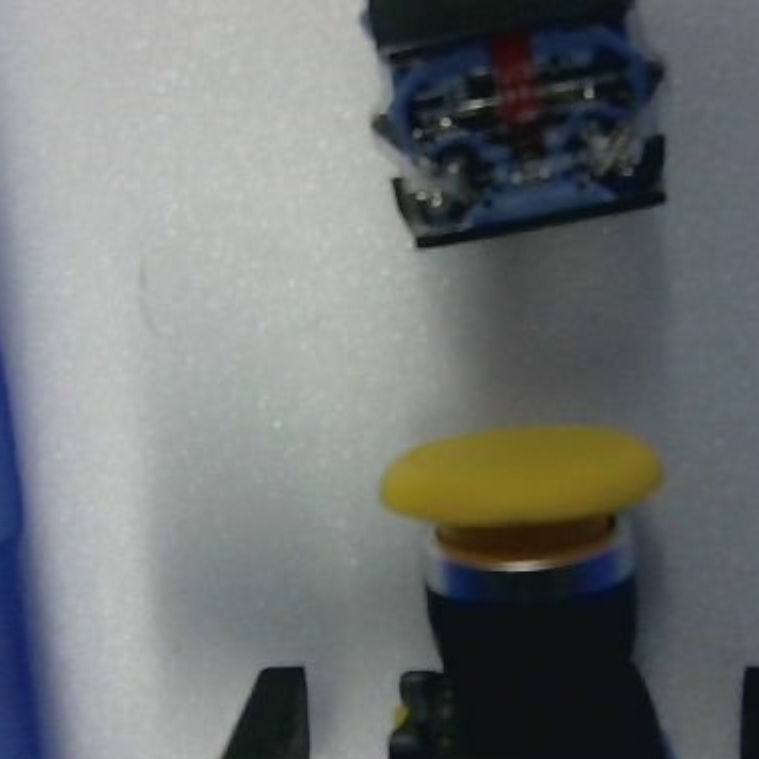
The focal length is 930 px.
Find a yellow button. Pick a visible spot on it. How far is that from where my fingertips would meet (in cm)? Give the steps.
Where the fingertips would meet: pixel (536, 703), depth ≈ 16.0 cm
Yellow button: pixel (510, 476), depth ≈ 12.7 cm
Ahead = object depth - fingertip depth = 12.7 - 16.0 = -3.3 cm
Right of the fingertips ≈ -0.6 cm
Down from the fingertips ≈ -4.3 cm
Straight-line distance = √(ahead² + right² + down²) = √((-3.3)² + (-0.6)² + (-4.3)²) = 5.5 cm
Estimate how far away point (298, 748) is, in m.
0.140
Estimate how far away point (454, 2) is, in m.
0.113
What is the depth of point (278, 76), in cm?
14.5
